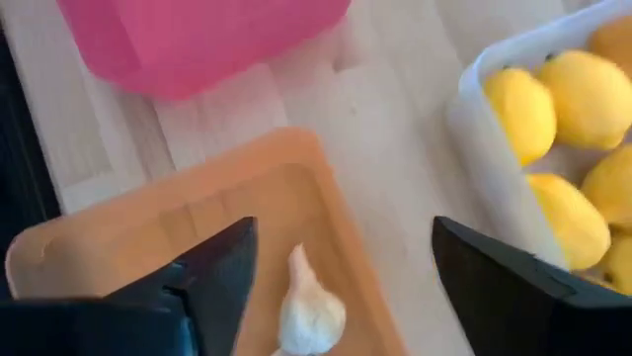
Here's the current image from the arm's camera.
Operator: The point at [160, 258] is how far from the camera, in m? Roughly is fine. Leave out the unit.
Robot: 0.24
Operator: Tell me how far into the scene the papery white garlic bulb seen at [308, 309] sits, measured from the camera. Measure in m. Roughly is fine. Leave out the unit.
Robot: 0.19
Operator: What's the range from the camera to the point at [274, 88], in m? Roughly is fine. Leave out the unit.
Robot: 0.25
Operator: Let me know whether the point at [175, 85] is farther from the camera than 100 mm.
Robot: Yes.
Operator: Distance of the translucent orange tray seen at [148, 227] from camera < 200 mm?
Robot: No.
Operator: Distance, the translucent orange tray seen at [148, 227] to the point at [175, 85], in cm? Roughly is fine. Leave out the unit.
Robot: 11
